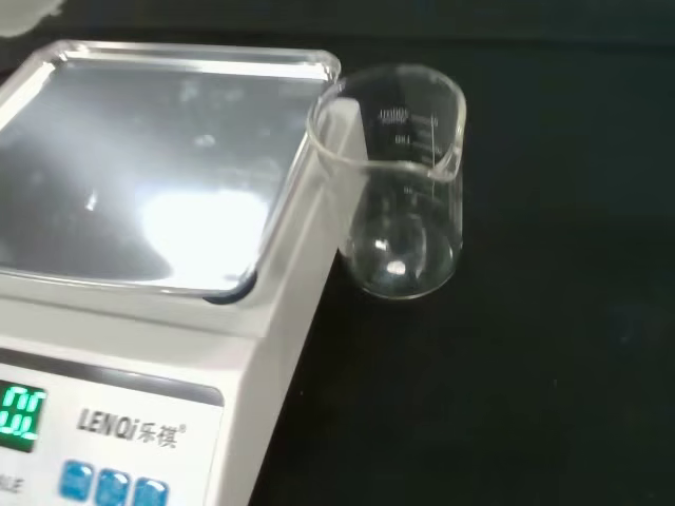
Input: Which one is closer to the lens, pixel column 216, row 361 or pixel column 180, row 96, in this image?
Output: Pixel column 216, row 361
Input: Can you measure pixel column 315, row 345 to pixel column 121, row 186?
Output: 4.7 inches
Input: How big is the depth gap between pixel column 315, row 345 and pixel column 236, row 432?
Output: 3.1 inches
